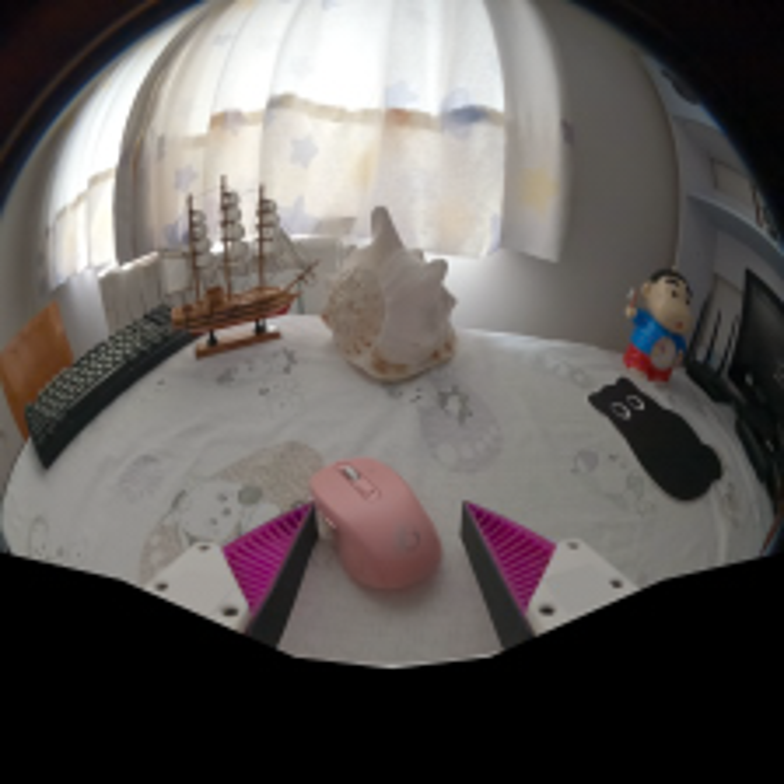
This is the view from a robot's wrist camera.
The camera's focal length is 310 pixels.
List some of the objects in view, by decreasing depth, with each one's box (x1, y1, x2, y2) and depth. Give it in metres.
1. wooden model sailing ship: [172, 178, 315, 357]; 0.340 m
2. white conch shell: [322, 206, 455, 382]; 0.331 m
3. pink computer mouse: [312, 458, 441, 588]; 0.164 m

